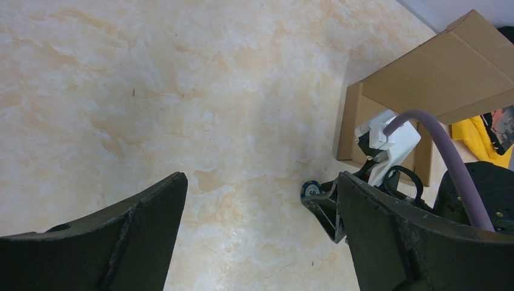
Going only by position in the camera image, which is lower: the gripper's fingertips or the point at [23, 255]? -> The point at [23, 255].
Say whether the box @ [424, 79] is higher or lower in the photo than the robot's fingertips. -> Higher.
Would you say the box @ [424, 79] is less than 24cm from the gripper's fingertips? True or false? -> False.
